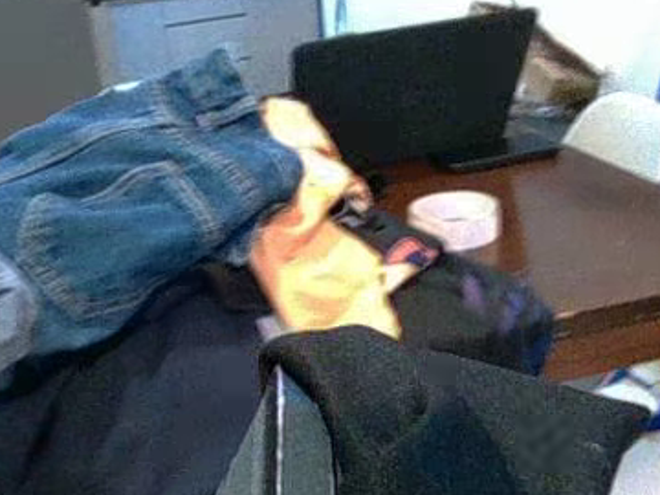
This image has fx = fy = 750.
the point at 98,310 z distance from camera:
43.3 centimetres
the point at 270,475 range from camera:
8.6 centimetres
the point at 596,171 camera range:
84.8 centimetres
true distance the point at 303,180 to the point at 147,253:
15.5 centimetres
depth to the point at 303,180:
57.4 centimetres
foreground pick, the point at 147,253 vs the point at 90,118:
the point at 147,253
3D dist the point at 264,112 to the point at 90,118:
15.0 centimetres
